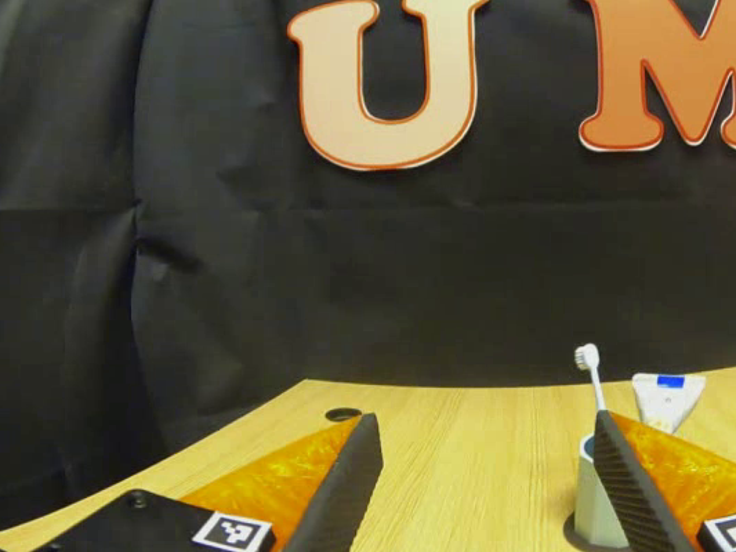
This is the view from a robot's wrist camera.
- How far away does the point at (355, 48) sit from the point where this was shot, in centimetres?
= 59.9
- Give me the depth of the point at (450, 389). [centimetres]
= 69.8
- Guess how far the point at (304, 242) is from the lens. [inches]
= 27.5
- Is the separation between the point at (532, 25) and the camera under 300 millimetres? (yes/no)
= No
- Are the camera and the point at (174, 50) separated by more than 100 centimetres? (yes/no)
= No
